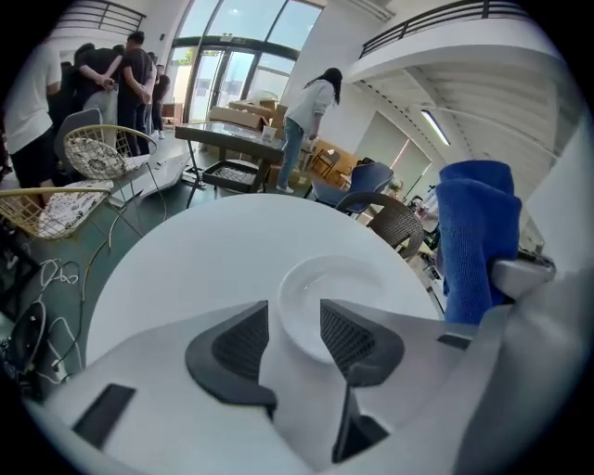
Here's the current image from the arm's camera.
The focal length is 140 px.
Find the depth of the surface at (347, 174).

Roughly 3.94 meters from the viewpoint.

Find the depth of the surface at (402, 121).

Roughly 2.95 meters from the viewpoint.

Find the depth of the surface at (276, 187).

Roughly 1.84 meters from the viewpoint.

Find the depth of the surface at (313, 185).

Roughly 1.16 meters from the viewpoint.

